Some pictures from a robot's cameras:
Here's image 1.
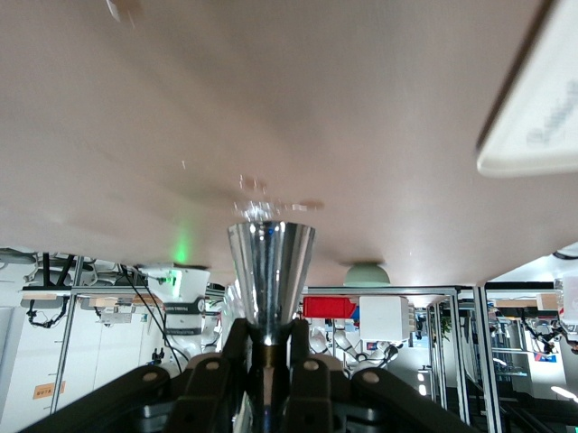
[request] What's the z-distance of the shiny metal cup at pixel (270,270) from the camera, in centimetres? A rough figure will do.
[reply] The depth is 13 centimetres.
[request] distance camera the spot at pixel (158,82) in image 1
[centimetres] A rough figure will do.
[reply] Approximately 23 centimetres.
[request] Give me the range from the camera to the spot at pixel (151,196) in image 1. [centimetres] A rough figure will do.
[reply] Somewhere near 45 centimetres.
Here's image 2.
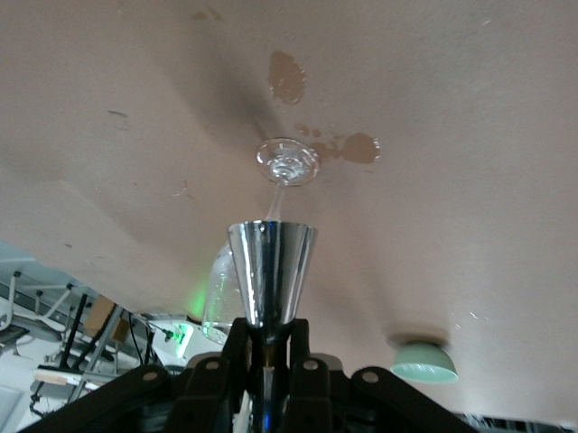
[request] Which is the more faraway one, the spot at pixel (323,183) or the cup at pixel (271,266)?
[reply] That would be the spot at pixel (323,183).
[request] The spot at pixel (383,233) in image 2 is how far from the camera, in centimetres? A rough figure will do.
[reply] Approximately 46 centimetres.
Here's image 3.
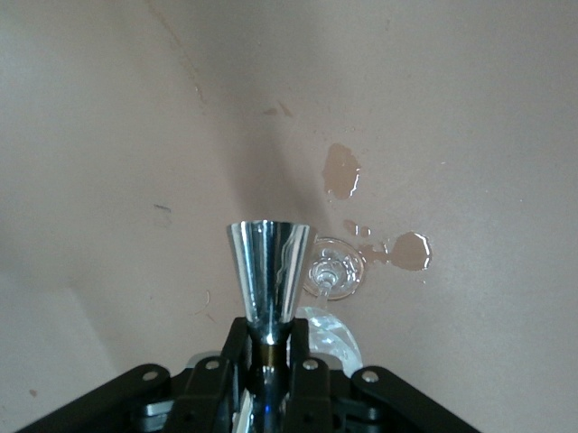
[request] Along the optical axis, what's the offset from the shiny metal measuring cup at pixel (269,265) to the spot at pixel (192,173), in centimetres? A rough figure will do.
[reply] Roughly 22 centimetres farther from the camera.
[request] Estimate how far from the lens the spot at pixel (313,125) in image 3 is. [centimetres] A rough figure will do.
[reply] Roughly 31 centimetres.
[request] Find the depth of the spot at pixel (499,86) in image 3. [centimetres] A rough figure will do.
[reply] The camera is 27 centimetres from the spot at pixel (499,86) in image 3.
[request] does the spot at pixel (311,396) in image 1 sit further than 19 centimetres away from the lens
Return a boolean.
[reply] False
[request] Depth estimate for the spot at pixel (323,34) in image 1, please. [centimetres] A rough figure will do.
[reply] Somewhere near 19 centimetres.
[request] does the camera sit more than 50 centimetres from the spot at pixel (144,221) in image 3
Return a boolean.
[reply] False
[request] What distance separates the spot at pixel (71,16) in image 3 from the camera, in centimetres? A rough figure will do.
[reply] 32 centimetres or so.
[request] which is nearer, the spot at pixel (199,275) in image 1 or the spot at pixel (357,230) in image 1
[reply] Looks like the spot at pixel (357,230) in image 1.
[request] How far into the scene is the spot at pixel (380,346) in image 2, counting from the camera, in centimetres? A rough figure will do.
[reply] Roughly 82 centimetres from the viewpoint.
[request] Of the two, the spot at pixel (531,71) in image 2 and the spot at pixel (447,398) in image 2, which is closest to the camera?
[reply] The spot at pixel (531,71) in image 2 is closest.
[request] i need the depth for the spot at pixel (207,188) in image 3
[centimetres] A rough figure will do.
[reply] It's 35 centimetres away.
